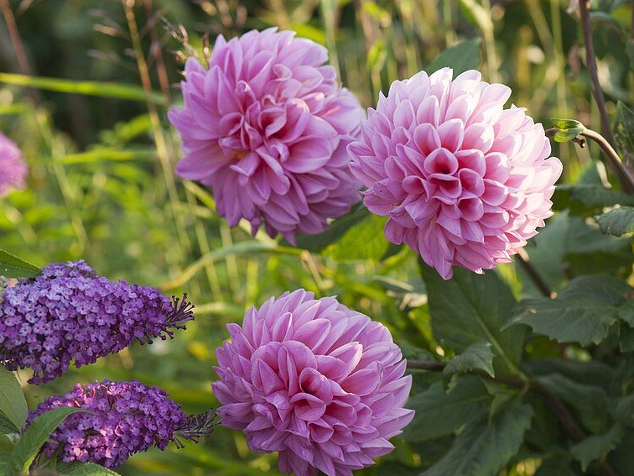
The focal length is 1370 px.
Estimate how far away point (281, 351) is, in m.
0.666
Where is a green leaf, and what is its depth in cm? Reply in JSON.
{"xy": [465, 470], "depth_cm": 75.2}
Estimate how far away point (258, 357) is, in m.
0.669
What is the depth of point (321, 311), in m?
0.688
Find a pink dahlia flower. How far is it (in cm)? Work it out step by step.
Position in the image: (270, 132)
Edge pixels: (227, 39), (314, 232)
Size in the image = sqrt((314 - 227)**2 + (232 - 39)**2) = 212 px
Actual size ~ 11.5 cm
Distance = focal length * actual size / size in the image = 1370 * 11.5 / 212 = 74.3 cm
